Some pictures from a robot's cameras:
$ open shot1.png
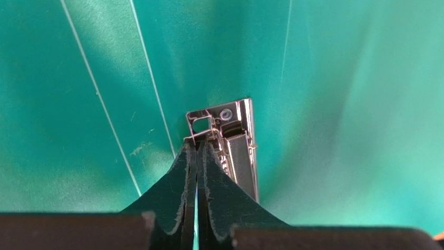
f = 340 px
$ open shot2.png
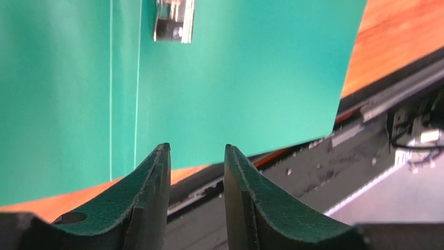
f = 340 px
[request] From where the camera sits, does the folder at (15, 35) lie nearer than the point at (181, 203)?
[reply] Yep
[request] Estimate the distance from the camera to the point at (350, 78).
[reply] It's 0.384 m away.
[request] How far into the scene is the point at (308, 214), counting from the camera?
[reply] Approximately 0.081 m.
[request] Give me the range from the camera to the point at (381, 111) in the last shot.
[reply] The depth is 0.443 m.
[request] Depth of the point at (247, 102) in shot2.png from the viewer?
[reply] Depth: 0.314 m.
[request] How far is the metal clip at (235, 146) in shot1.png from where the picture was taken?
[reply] About 0.156 m from the camera.
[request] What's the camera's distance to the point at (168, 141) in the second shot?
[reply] About 0.282 m.
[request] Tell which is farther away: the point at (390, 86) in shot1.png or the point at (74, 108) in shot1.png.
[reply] Looks like the point at (390, 86) in shot1.png.
